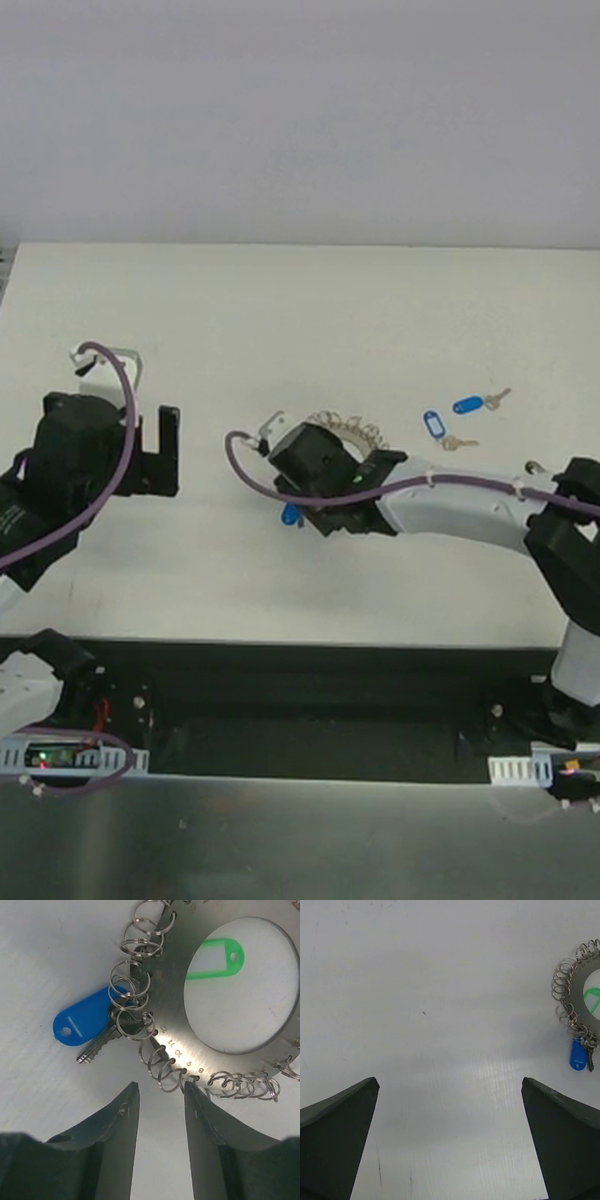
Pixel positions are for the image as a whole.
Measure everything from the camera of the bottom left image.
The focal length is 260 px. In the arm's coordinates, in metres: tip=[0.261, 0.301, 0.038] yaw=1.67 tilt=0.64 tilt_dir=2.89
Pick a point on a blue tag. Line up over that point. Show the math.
Blue tag: at (85, 1020)
Going straight down, the gripper lands at: (151, 1072)
Gap right in the image ≈ -0.039 m
Gap up in the image ≈ 0.038 m
Image right, in the arm's axes = (cos(yaw), sin(yaw)) = (cos(1.67), sin(1.67)) = (-0.099, 0.995)
Image up, in the arm's axes = (-sin(yaw), cos(yaw)) = (-0.995, -0.099)
Move = gap right × image right + gap up × image up = -0.039 × (-0.099, 0.995) + 0.038 × (-0.995, -0.099) = (-0.034, -0.043) m
Target = tip + move = (0.261, 0.301) + (-0.034, -0.043) = (0.227, 0.258) m
Length of the move = √((-0.034)² + (-0.043)²) = 0.055 m
Lined up before moving (within 0.02 m)? 0.055 ≥ 0.02, so no
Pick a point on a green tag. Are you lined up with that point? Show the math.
Green tag: at (217, 959)
Going straight down, the gripper lands at: (151, 1072)
Gap right in the image ≈ 0.042 m
Gap up in the image ≈ 0.071 m
Image right, in the arm's axes = (cos(yaw), sin(yaw)) = (cos(1.67), sin(1.67)) = (-0.099, 0.995)
Image up, in the arm's axes = (-sin(yaw), cos(yaw)) = (-0.995, -0.099)
Move = gap right × image right + gap up × image up = 0.042 × (-0.099, 0.995) + 0.071 × (-0.995, -0.099) = (-0.075, 0.035) m
Target = tip + move = (0.261, 0.301) + (-0.075, 0.035) = (0.186, 0.336) m
Length of the move = √((-0.075)² + 0.035²) = 0.083 m
Lined up (within 0.02 m)? 0.083 ≥ 0.02, so no
